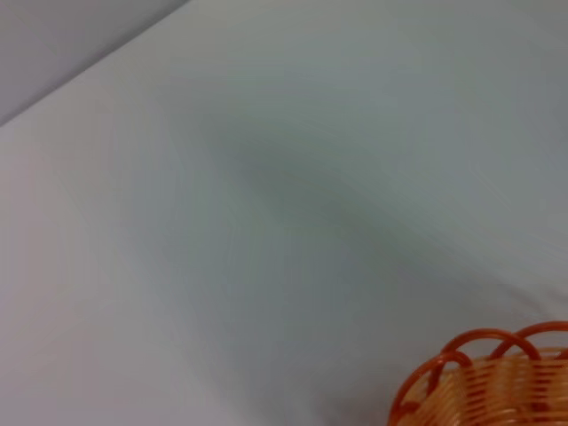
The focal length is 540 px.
<question>Would you say the spot at [565, 289] lies more than 620 millimeters from where the camera is? (yes/no)</question>
<answer>No.</answer>
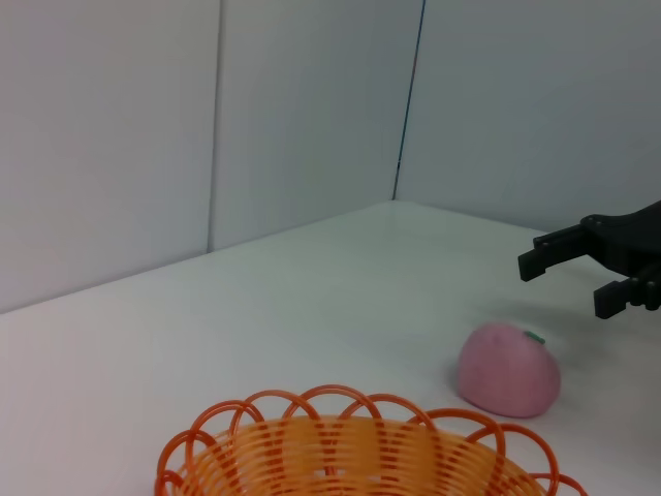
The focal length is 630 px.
<question>Would you say the spot at [386, 381] lies more than 200 millimeters from where the camera is? (yes/no)</question>
<answer>Yes.</answer>
